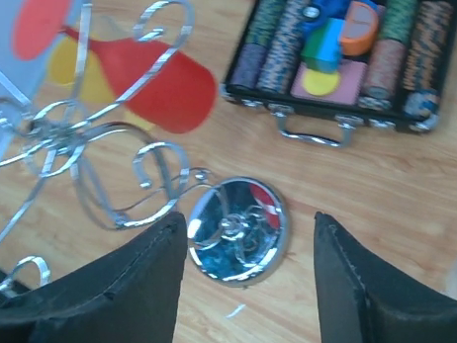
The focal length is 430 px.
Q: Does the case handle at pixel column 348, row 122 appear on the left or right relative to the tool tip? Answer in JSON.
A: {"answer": "right"}
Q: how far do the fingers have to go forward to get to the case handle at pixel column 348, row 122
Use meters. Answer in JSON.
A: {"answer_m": 0.307}
